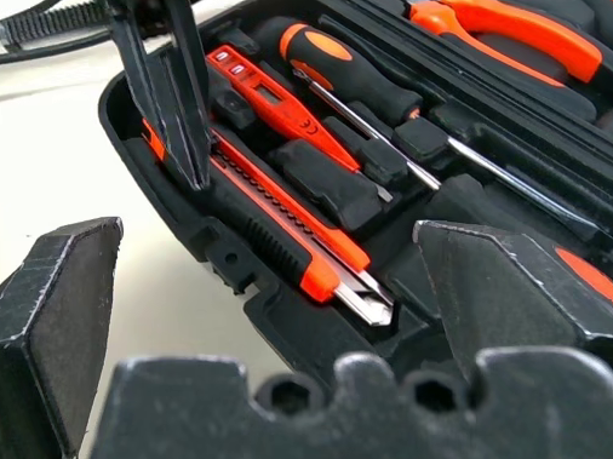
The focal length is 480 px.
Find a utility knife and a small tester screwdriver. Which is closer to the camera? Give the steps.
Utility knife: at (285, 222), depth ≈ 18.8 cm
Small tester screwdriver: at (273, 105), depth ≈ 22.5 cm
Comparison: 18.8 < 22.5
Closer: utility knife
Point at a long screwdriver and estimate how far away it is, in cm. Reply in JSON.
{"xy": [365, 82], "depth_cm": 22.6}
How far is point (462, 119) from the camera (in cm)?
20.9
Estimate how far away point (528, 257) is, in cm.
6.9
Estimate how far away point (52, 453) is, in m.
0.066
